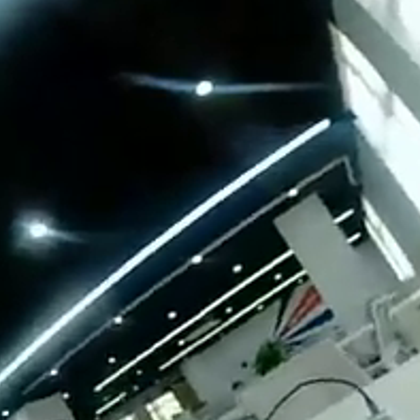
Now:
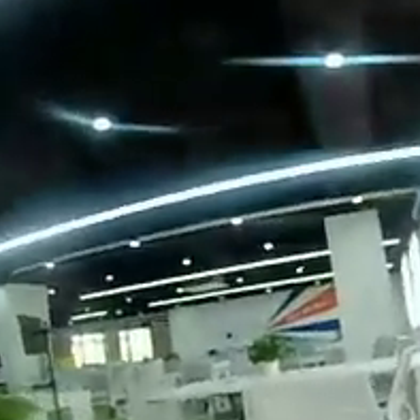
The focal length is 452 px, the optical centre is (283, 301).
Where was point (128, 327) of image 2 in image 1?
[152, 398]
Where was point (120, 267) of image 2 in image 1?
[117, 346]
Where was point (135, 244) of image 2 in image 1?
[119, 319]
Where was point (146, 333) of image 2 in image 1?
[170, 396]
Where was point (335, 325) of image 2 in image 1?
[330, 311]
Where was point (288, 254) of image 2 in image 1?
[259, 268]
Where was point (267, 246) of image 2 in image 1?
[237, 269]
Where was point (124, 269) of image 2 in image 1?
[122, 346]
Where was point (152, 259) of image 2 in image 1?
[141, 326]
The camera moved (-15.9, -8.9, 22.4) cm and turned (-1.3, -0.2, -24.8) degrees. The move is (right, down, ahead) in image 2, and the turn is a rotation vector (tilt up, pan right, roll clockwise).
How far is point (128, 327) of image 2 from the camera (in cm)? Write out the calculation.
Same point in image 1: (152, 398)
Lens distortion: too large to triangulate
Depth by eye ≈ 492.9 cm
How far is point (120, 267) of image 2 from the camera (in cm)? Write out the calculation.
Same point in image 1: (117, 346)
Lens distortion: too large to triangulate
Depth by eye ≈ 505.2 cm
